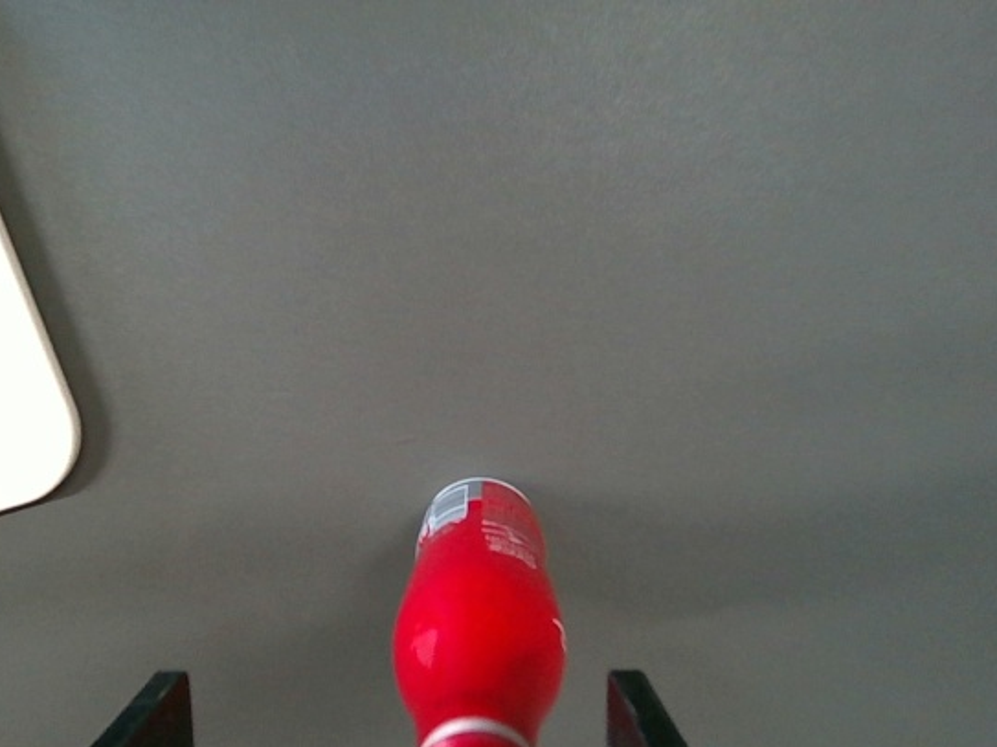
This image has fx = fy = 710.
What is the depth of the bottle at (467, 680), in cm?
18.1
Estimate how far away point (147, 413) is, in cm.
30.5
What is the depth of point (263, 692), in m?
0.323
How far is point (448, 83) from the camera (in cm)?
27.2
